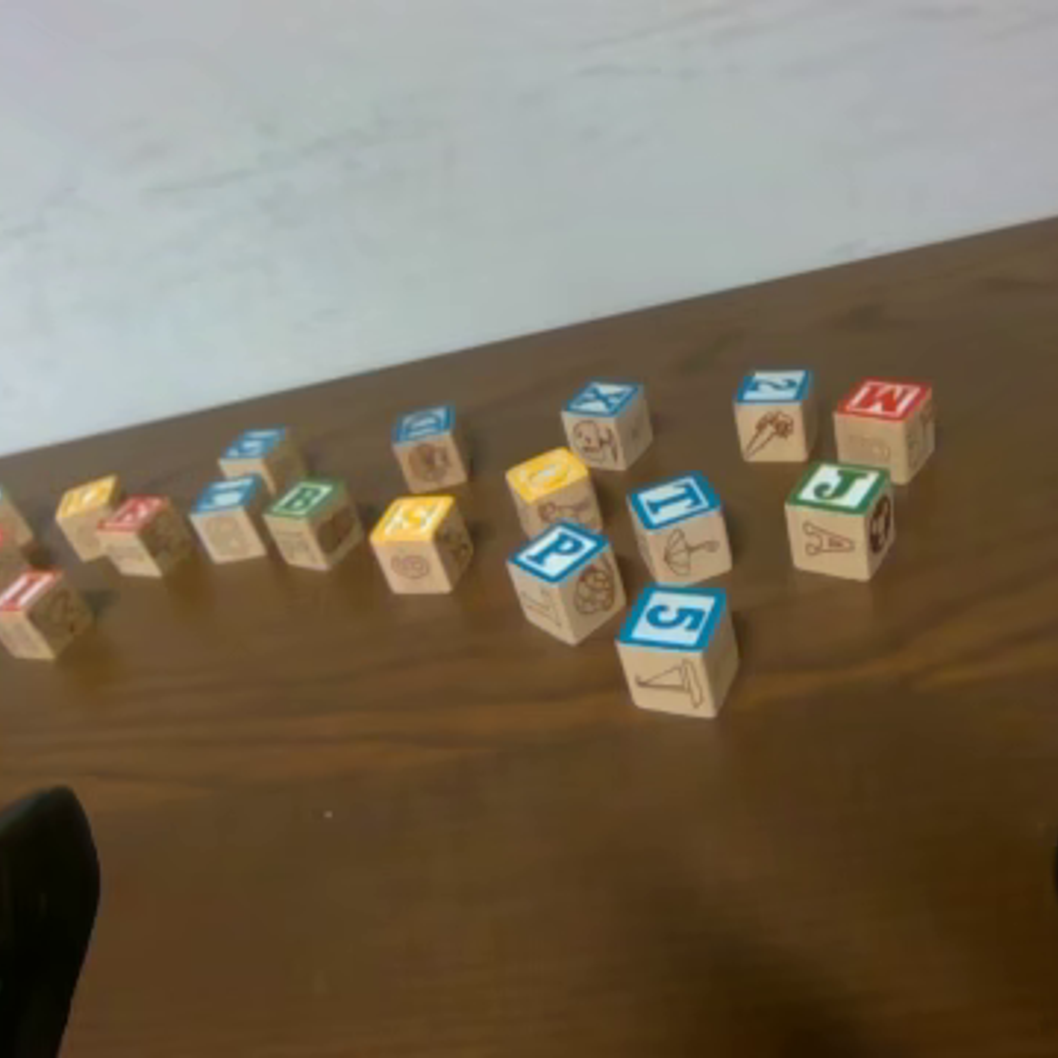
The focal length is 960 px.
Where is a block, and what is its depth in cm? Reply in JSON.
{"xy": [674, 636], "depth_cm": 30.4}
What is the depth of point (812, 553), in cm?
35.3
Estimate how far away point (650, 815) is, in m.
0.287
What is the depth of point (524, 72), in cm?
53.2
